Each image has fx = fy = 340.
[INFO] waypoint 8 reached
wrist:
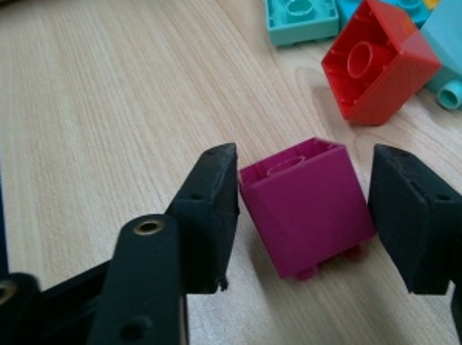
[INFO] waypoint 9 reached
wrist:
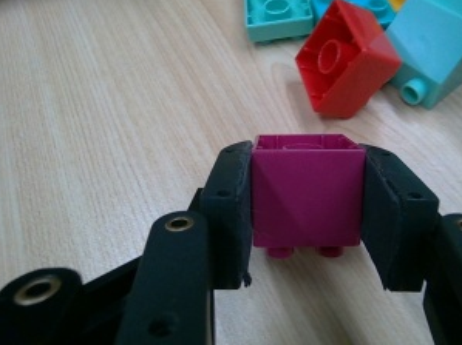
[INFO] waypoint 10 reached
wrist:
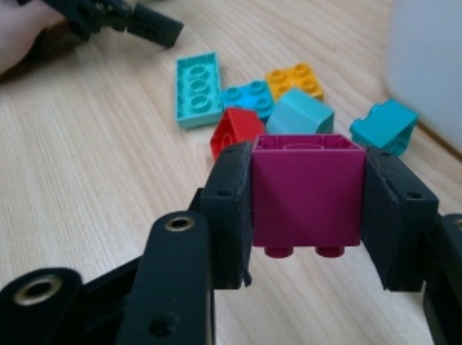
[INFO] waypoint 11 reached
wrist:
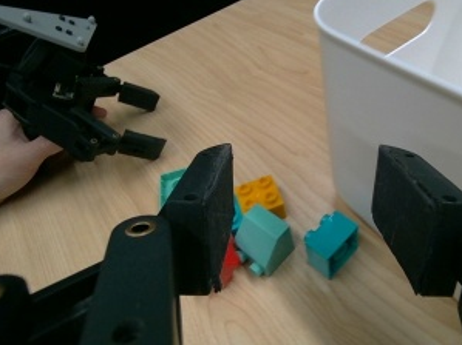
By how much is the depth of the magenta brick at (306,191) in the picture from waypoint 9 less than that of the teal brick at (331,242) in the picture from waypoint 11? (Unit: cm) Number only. 11.8
